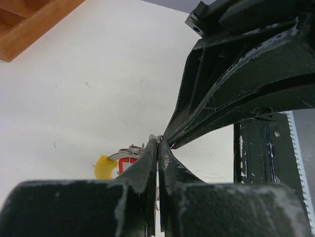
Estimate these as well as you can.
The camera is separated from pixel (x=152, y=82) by 42.3 cm.
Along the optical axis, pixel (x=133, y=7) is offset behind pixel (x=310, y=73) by 49.2 cm.
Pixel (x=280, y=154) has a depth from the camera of 37.2 cm.
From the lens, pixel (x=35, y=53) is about 41.7 cm away.
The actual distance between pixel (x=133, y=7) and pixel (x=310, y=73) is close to 59.3 cm.
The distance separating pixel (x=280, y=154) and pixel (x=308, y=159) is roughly 6.0 cm.
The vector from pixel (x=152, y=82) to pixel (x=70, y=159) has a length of 21.9 cm.
